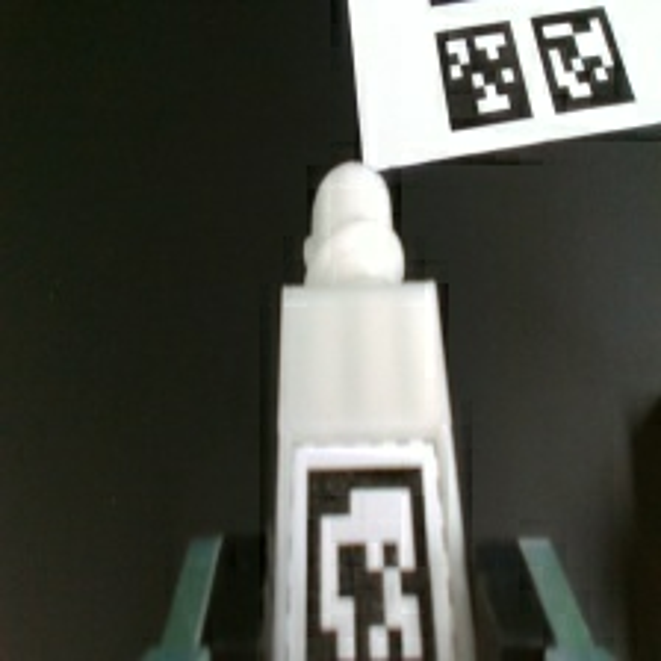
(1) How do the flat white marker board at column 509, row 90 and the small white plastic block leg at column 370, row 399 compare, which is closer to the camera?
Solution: Comparing the flat white marker board at column 509, row 90 and the small white plastic block leg at column 370, row 399, the smaller distance from the camera belongs to the small white plastic block leg.
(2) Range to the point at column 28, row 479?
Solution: Relative to the camera, the point at column 28, row 479 sits at a depth of 8.6 in.
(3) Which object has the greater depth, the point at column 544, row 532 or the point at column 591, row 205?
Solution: Comparing the point at column 544, row 532 with the point at column 591, row 205, the object at greater depth is the point at column 591, row 205.
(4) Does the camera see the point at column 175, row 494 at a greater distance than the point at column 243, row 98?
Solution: nope
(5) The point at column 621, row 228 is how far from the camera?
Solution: The scene depth at the point at column 621, row 228 is 9.7 in.
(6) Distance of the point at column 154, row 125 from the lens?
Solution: The scene depth at the point at column 154, row 125 is 11.1 in.
